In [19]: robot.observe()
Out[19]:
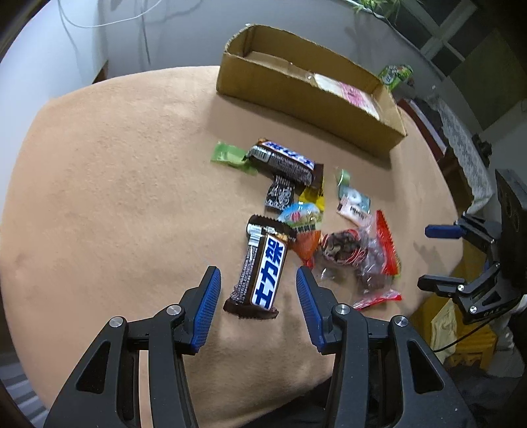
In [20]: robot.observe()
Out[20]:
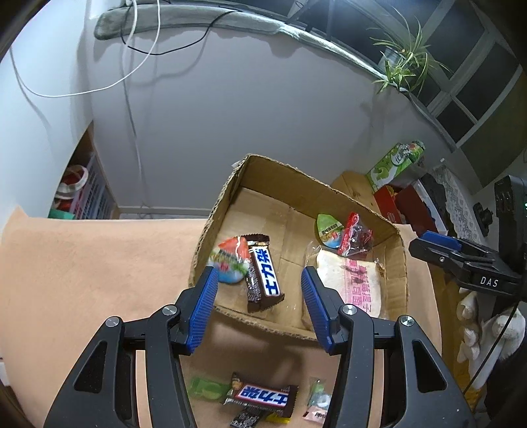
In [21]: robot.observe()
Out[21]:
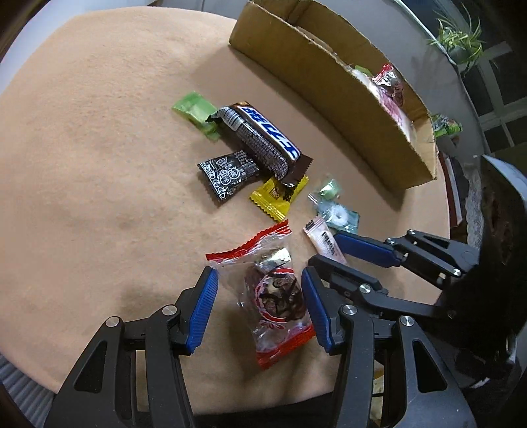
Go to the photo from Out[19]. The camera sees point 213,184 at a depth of 174mm.
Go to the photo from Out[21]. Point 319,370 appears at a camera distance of 139mm.
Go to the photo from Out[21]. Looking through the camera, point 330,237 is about 153mm away.
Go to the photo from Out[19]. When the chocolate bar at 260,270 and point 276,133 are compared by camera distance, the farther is point 276,133.
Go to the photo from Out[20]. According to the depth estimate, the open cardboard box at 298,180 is 239mm from the camera.
